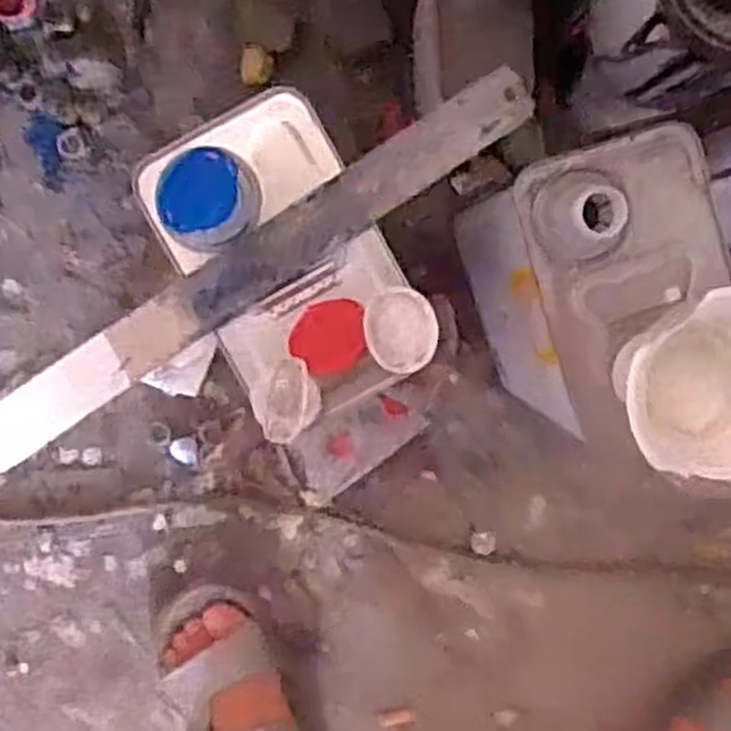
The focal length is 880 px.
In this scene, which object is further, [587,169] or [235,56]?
[235,56]

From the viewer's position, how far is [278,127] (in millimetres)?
466

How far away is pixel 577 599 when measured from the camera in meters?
0.785

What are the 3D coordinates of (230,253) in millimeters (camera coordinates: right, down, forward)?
(-72, -60, 475)

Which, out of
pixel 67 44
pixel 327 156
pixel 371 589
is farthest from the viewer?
pixel 371 589

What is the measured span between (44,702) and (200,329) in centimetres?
46.7

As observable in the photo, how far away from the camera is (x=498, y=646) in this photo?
0.795 metres

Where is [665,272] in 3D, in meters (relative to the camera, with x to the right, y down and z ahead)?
(0.164, -0.050, 0.477)

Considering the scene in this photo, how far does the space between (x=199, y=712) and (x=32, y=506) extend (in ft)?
0.722

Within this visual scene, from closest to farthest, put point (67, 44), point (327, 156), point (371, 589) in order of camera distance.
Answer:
1. point (327, 156)
2. point (67, 44)
3. point (371, 589)

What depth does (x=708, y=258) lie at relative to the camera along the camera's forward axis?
18.86 inches

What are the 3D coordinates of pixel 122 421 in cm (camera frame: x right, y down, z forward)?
(-20.4, 4.7, 73.8)

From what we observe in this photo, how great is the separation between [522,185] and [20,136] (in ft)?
1.432

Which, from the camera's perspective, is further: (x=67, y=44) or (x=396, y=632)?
(x=396, y=632)

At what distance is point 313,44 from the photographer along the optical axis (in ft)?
2.332

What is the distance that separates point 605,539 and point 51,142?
578 mm

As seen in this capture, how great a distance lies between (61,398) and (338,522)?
13.37 inches

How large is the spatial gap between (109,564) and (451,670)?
32.1 cm

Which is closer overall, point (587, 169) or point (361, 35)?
point (587, 169)

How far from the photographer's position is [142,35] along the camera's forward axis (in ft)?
2.323

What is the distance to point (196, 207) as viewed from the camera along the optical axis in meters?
0.437

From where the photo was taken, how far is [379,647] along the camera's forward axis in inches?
31.24

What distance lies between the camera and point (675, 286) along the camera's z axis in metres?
0.479
